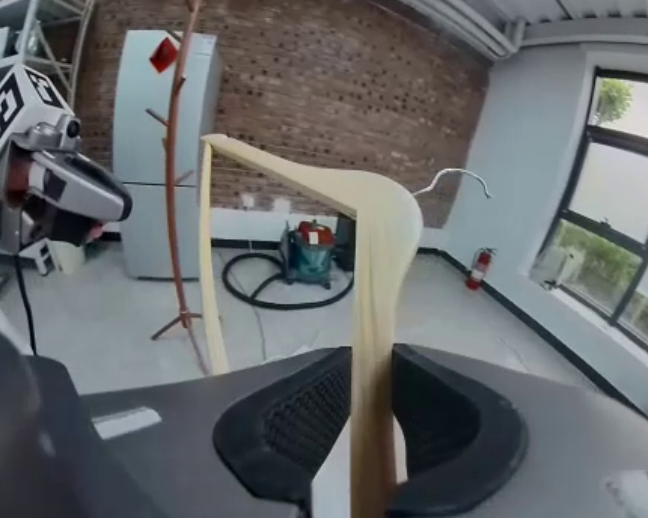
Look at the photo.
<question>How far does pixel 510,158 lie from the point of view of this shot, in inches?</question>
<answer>roughly 66.0 in</answer>
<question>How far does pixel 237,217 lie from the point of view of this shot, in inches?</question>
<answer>roughly 78.8 in</answer>
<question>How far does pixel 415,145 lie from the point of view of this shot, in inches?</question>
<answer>roughly 78.3 in</answer>
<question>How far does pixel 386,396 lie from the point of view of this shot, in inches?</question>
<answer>roughly 3.9 in</answer>
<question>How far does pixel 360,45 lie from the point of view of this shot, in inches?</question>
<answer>roughly 56.0 in</answer>
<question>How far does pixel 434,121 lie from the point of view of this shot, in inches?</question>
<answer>roughly 74.0 in</answer>
